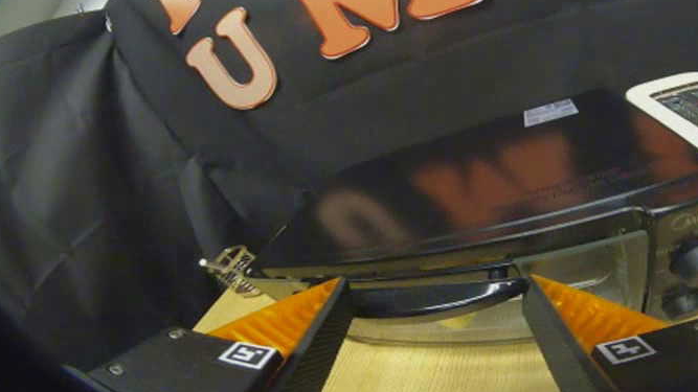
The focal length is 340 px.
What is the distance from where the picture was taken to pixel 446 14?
1.704ft

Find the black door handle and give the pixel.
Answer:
[438, 294]

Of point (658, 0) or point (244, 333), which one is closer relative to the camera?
point (244, 333)

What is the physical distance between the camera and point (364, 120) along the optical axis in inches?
29.40

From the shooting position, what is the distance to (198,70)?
844 millimetres

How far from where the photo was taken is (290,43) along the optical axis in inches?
27.05

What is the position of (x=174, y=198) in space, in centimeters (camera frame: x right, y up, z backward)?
(-59.4, -2.2, -104.4)

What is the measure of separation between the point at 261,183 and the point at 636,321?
1025 mm

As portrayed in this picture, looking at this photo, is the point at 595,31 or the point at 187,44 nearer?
the point at 595,31

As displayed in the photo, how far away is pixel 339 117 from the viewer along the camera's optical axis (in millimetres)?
768

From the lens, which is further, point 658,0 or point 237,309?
point 237,309

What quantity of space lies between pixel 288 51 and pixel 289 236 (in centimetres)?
55.6

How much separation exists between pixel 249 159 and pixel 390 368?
79.9 cm

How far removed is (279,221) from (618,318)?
1.08 meters

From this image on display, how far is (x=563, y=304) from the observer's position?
0.347 feet

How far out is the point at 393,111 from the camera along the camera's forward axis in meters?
0.70

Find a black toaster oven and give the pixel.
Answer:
(512,184)

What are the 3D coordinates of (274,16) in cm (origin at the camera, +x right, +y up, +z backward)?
(-19.3, 44.5, -65.6)

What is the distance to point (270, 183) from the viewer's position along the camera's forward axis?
39.97 inches
